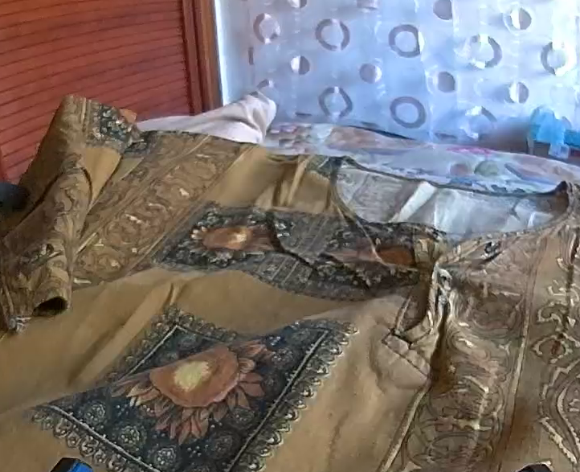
Identify whichever of the point at column 441, row 466 and the point at column 146, row 156 lies farther from the camera. Answer: The point at column 146, row 156.
Does the point at column 431, row 370 lie beyond 10 centimeters of the camera? Answer: Yes.
From where this photo was taken, how far away is the point at column 111, row 14? Roughly is fine. Answer: 103 centimeters.
camera distance: the point at column 532, row 432 less than the point at column 303, row 81? Answer: Yes.
How far does the camera sit from the point at column 304, row 130? Roughly is fine. Answer: 148 centimeters.
